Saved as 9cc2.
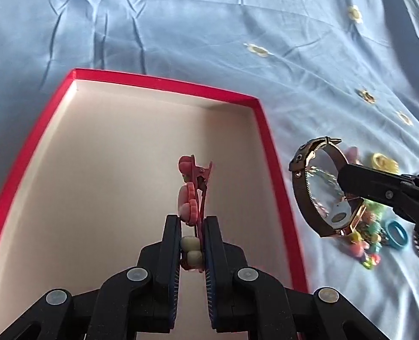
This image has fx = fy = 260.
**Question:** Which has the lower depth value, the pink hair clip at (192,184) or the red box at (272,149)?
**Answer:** the pink hair clip

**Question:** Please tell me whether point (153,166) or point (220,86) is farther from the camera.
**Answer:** point (220,86)

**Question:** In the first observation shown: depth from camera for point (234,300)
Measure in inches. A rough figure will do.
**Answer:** 3 inches

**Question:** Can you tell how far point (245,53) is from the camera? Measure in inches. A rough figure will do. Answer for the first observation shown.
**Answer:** 15 inches

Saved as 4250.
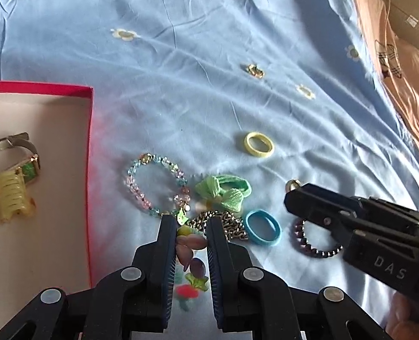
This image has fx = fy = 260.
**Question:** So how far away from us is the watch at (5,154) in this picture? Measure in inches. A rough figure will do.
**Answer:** 7 inches

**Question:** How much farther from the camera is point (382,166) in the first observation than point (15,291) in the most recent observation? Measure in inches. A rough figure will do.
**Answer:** 6 inches

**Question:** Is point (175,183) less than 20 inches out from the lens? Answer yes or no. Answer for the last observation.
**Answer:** yes

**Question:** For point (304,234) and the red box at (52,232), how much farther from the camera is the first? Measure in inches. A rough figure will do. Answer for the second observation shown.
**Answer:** 3 inches

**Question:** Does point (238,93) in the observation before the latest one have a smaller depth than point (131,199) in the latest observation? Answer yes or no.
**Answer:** no

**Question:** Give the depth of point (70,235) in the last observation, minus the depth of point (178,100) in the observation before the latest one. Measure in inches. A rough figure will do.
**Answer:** -4 inches

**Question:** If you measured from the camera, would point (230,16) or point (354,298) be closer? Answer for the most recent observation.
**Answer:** point (354,298)

